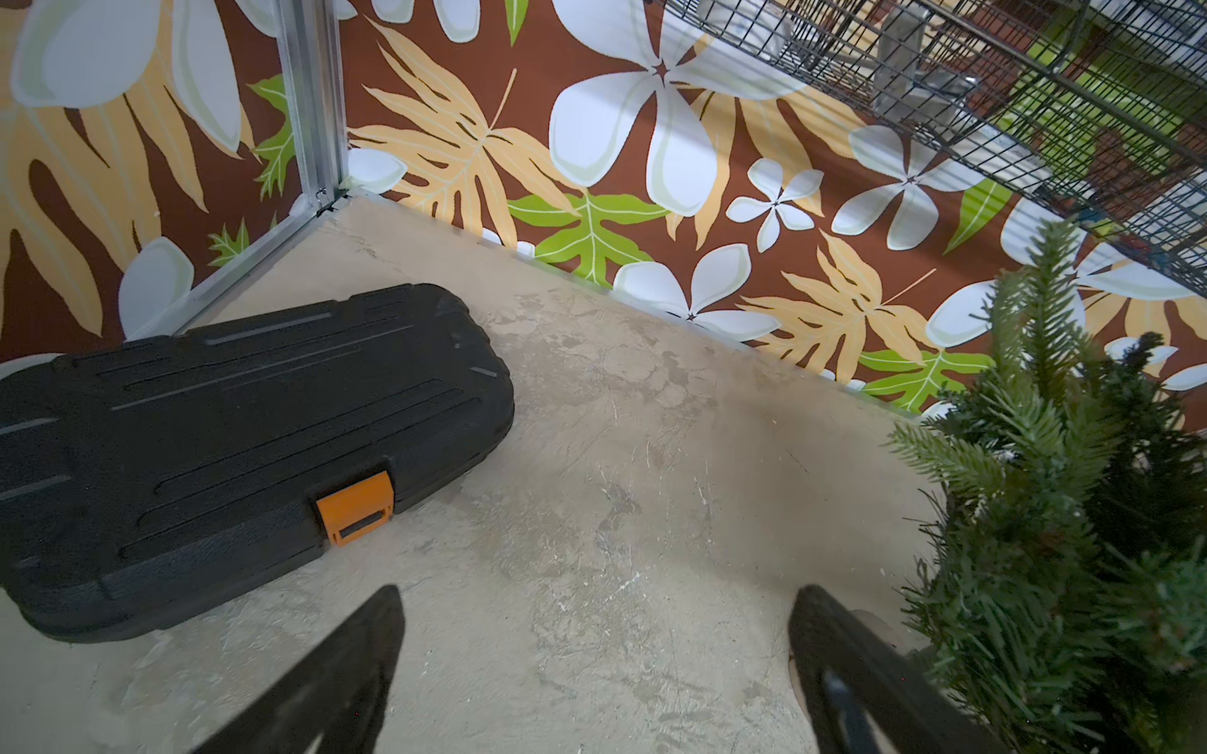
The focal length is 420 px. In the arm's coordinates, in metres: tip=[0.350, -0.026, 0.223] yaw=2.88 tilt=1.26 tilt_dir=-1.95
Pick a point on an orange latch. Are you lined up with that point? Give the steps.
Orange latch: at (354, 509)
Going straight down, the gripper lands at: (470, 730)
Error right in the picture ~ -0.090 m
Error up in the picture ~ 0.085 m
Picture right, in the arm's axes = (cos(yaw), sin(yaw)) = (cos(2.88), sin(2.88)) = (-0.966, 0.259)
Picture up, in the arm's axes = (-sin(yaw), cos(yaw)) = (-0.259, -0.966)
Move = error right * picture right + error up * picture up = -0.090 * (-0.966, 0.259) + 0.085 * (-0.259, -0.966) = (0.065, -0.105) m
New position = tip + move = (0.350, -0.026) + (0.065, -0.105) = (0.415, -0.131) m
Length of the move = sqrt(0.065**2 + (-0.105)**2) = 0.123 m
Lined up (within 0.02 m)? 0.123 >= 0.02, so no
